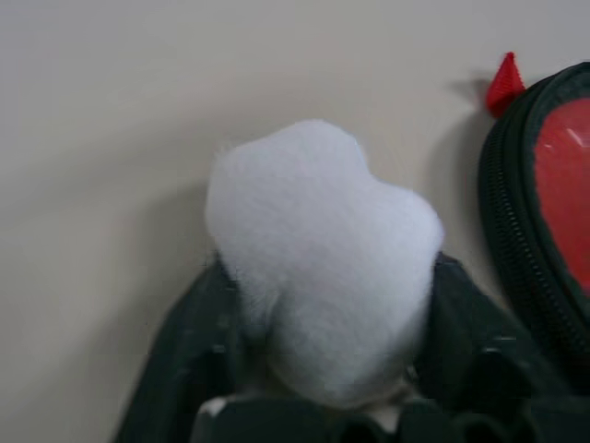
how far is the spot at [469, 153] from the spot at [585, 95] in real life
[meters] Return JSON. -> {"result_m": 0.058}
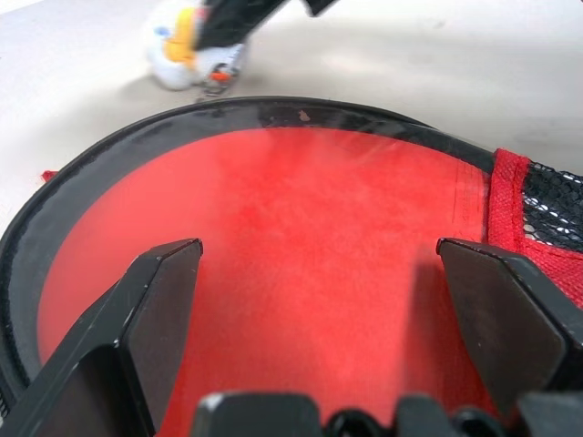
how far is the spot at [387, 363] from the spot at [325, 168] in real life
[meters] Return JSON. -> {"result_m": 0.077}
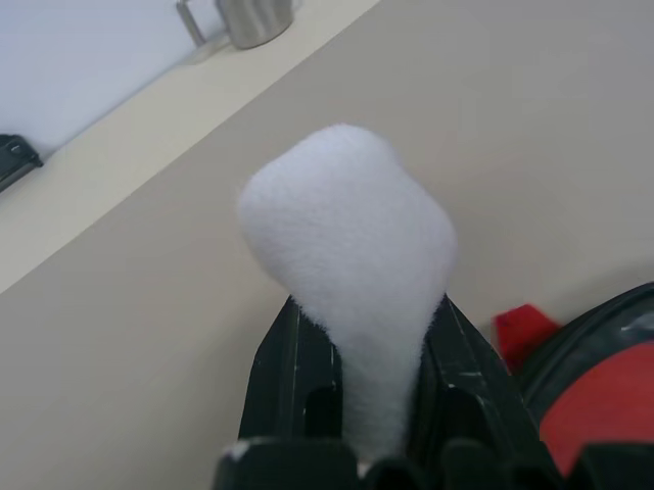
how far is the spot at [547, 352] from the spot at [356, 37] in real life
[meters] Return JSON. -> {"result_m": 0.328}
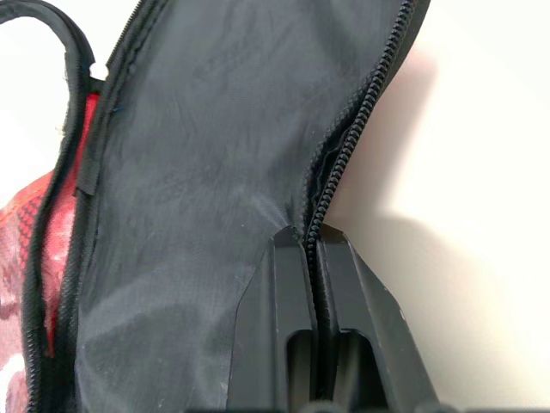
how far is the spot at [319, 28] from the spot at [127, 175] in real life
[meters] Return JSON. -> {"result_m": 0.094}
